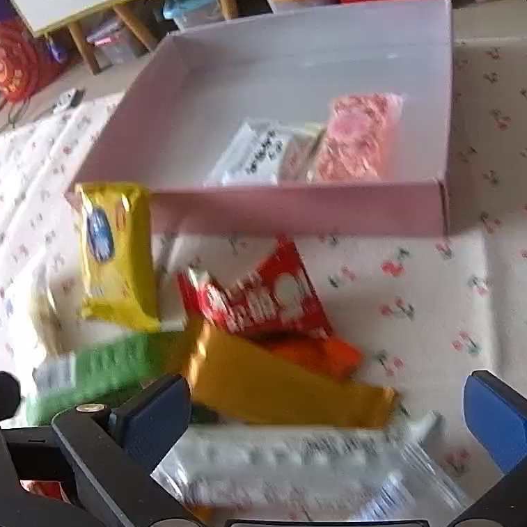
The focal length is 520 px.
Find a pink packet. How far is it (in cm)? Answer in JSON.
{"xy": [356, 146], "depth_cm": 30.3}
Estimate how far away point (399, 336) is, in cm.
25.5
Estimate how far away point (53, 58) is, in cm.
132.5
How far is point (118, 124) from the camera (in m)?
0.373
